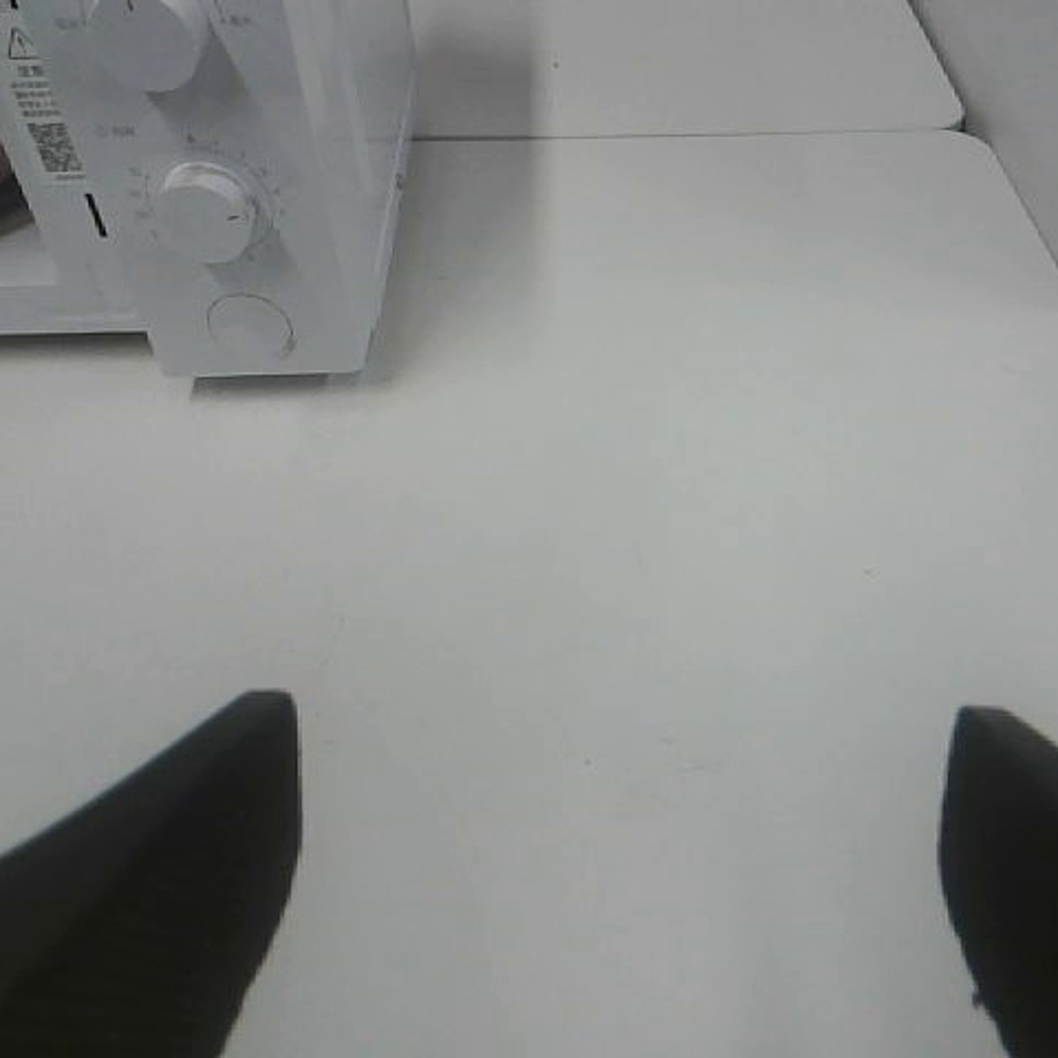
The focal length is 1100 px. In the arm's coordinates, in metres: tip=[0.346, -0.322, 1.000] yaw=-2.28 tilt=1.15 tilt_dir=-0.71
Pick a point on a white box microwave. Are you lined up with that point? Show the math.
White box microwave: pixel (278, 201)
Where the gripper would land if lowered vertically: below the picture
Offset right in the picture ~ -0.132 m
Offset up in the picture ~ 0.331 m
Picture right, in the arm's axes = (cos(yaw), sin(yaw)) = (cos(-2.28), sin(-2.28)) = (-0.651, -0.759)
Picture up, in the arm's axes = (-sin(yaw), cos(yaw)) = (0.759, -0.651)
Move = offset right * picture right + offset up * picture up = -0.132 * (-0.651, -0.759) + 0.331 * (0.759, -0.651) = (0.337, -0.115) m
Target = tip + move = (0.346, -0.322) + (0.337, -0.115) = (0.683, -0.437) m
Distance to move = sqrt(0.337**2 + (-0.115)**2) = 0.356 m
Lined up (within 0.02 m)? 0.356 >= 0.02, so no
